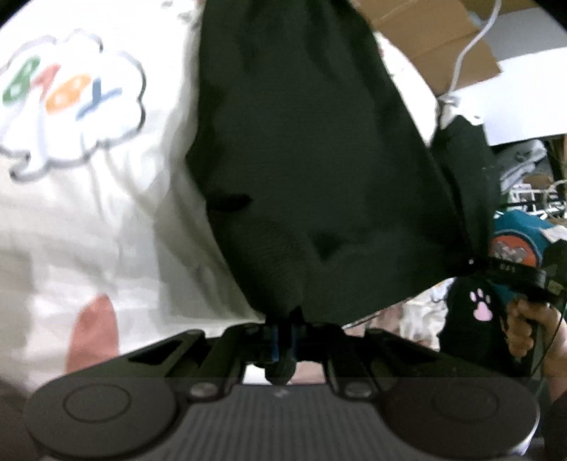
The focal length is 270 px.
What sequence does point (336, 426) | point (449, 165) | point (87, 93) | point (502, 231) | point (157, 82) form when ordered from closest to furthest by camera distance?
point (336, 426)
point (87, 93)
point (157, 82)
point (449, 165)
point (502, 231)

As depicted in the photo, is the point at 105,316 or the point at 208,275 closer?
the point at 105,316

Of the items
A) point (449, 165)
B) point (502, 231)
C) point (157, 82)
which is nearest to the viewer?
point (157, 82)

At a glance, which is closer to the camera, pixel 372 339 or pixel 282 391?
pixel 282 391

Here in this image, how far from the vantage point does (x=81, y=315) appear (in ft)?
0.472

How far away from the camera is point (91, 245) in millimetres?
150

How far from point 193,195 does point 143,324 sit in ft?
0.349

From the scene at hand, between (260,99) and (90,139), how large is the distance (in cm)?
13.6

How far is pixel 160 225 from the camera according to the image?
0.179 m

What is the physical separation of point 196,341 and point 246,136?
154 mm

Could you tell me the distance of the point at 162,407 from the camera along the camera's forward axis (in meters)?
0.052

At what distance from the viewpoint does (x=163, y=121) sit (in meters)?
0.179

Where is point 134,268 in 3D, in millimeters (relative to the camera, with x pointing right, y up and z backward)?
(-105, -12, -168)

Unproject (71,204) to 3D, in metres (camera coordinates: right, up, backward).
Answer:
(-0.149, 0.034, -0.140)

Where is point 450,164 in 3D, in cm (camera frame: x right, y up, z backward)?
(30.9, 16.1, -38.6)

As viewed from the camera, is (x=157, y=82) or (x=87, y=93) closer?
(x=87, y=93)

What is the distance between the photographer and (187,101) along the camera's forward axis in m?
0.189

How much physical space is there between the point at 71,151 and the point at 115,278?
0.103m

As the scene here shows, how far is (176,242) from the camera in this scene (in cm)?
18.6

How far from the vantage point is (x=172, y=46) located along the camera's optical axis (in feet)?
0.566

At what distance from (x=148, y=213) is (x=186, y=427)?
0.535ft

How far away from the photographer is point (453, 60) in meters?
0.356

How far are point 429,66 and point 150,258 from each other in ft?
2.119
